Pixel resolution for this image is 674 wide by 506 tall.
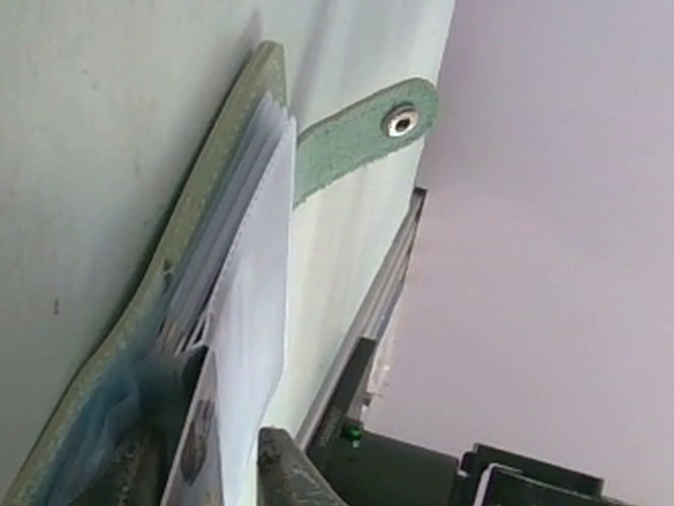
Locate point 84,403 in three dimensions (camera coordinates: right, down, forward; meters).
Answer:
(-0.036, 0.021, 0.118)

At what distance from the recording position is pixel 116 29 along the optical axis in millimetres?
109

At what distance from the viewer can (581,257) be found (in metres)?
0.696

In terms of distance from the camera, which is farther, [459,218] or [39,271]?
[459,218]

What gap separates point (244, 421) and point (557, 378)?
1.944ft

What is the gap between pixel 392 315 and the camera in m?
0.648

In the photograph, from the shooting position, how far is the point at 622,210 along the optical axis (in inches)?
26.63

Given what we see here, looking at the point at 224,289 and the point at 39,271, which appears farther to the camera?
the point at 224,289

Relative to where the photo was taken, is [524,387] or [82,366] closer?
[82,366]

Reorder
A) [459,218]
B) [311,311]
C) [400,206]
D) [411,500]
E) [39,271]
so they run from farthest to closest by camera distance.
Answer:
[459,218] > [400,206] > [411,500] > [311,311] > [39,271]

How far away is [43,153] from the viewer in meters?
0.097

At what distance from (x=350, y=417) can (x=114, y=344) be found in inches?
13.48

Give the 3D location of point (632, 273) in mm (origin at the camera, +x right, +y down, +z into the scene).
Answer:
(219, 18, 694)

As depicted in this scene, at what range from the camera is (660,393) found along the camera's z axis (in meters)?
0.726

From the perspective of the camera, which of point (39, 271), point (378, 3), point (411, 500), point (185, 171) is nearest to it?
point (39, 271)

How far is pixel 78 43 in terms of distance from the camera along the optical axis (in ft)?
0.327

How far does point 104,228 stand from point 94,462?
0.035 m

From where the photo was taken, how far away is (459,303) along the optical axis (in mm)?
733

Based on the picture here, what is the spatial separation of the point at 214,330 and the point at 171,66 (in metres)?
0.046

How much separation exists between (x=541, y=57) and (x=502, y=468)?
1.128 ft

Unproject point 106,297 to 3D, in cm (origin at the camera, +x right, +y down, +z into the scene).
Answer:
(-3.4, 0.7, 12.6)

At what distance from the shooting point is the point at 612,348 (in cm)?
72.0

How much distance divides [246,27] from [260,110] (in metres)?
0.016
